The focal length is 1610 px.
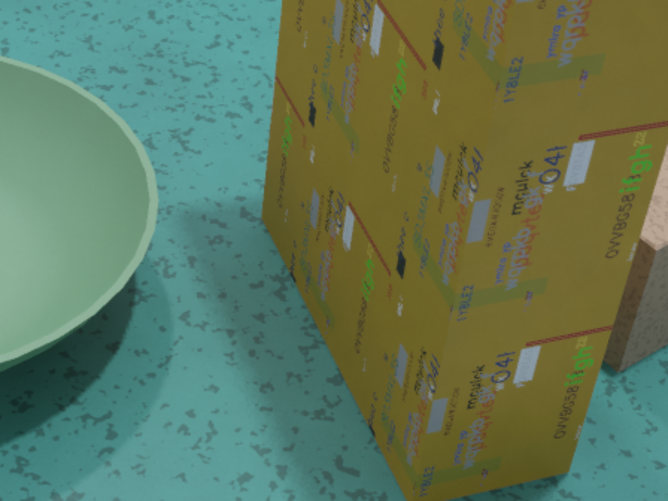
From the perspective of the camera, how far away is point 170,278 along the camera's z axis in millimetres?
574

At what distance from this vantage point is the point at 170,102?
25.70 inches

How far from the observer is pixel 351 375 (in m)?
0.54

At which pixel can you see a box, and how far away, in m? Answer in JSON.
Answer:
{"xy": [482, 131], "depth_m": 0.412}

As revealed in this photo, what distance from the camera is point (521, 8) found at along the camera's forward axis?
1.262 ft

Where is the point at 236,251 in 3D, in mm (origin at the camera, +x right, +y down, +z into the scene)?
(-36, 0, 589)

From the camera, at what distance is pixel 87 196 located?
22.65 inches

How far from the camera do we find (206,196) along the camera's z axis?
611 mm

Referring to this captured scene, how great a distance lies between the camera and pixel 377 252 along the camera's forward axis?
1.625 ft

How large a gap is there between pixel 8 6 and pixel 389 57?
0.935 feet

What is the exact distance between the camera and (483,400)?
482 millimetres

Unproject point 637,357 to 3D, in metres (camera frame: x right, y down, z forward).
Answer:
(0.105, 0.037, 0.564)

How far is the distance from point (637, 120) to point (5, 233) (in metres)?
0.25
